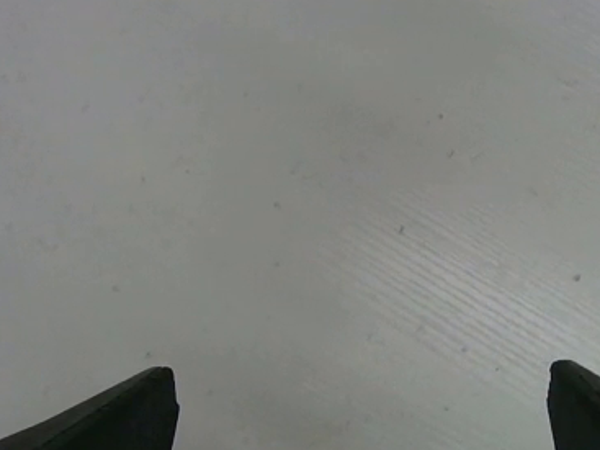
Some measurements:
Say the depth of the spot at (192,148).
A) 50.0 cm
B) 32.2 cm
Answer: B
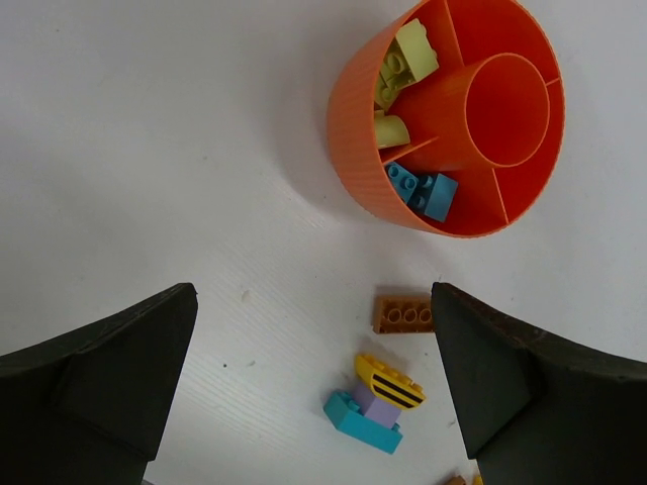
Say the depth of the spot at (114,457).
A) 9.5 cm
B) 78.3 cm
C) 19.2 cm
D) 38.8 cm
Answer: A
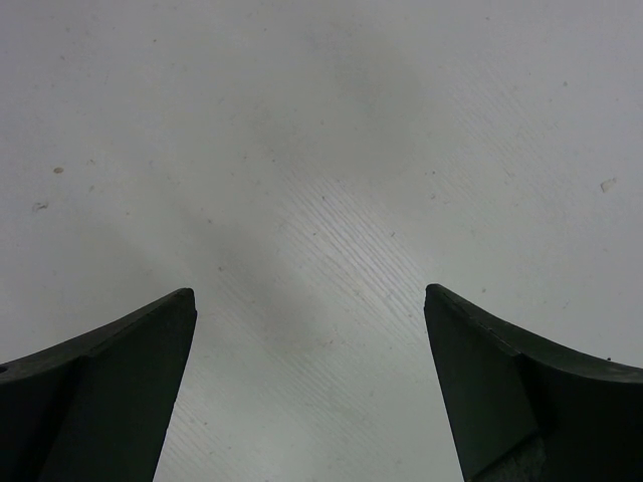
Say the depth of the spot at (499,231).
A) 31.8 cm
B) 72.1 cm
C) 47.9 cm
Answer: A
